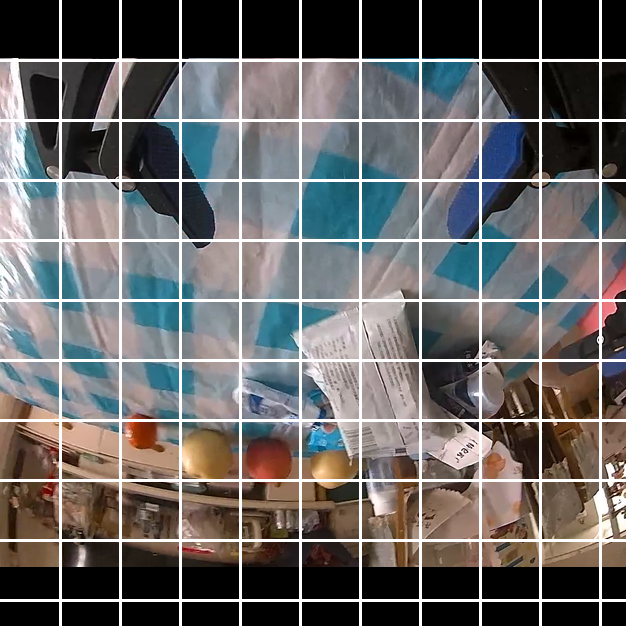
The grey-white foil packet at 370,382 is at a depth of 20 cm.
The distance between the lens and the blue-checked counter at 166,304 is 20 cm.
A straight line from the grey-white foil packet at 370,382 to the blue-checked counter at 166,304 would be 17 cm long.
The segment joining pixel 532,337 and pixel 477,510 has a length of 115 cm.
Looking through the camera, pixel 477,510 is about 90 cm away.
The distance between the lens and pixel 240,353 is 25 cm.
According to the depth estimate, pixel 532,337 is 27 cm from the camera.
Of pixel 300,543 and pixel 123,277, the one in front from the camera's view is pixel 123,277.
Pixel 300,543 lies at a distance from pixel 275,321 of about 142 cm.
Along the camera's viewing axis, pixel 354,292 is 21 cm out.
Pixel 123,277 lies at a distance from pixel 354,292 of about 17 cm.
